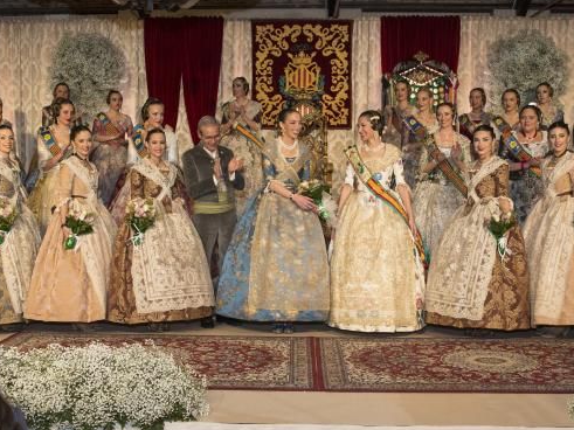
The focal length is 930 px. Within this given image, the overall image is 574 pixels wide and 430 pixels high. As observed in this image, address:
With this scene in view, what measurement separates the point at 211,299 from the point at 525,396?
2857mm

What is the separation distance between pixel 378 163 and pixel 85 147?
7.40ft

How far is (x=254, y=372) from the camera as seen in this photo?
216 inches

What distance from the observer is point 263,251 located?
272 inches

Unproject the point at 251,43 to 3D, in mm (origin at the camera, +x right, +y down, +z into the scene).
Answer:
(-443, -2156, 11730)

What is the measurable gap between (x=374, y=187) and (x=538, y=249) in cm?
133

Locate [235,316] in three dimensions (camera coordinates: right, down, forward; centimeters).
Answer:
(-39, 76, 700)

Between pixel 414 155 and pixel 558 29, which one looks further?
pixel 558 29

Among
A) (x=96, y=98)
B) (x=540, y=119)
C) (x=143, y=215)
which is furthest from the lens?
(x=96, y=98)

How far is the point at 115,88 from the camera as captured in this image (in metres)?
11.8

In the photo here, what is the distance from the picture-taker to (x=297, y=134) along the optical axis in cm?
714

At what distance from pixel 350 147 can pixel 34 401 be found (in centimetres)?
346

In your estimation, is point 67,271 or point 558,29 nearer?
point 67,271

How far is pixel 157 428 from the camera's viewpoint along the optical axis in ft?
14.3

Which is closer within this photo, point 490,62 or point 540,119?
point 540,119

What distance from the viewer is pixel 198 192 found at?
25.7 ft

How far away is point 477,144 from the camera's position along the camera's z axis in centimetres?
693

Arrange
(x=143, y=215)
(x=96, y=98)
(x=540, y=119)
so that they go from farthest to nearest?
(x=96, y=98), (x=540, y=119), (x=143, y=215)

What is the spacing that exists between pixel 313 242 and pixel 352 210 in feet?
1.20

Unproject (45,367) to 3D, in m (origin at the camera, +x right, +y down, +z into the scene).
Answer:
(-1.22, 0.77, 4.68)

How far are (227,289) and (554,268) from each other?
242 centimetres

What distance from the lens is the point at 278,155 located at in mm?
7106

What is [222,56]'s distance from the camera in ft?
38.7
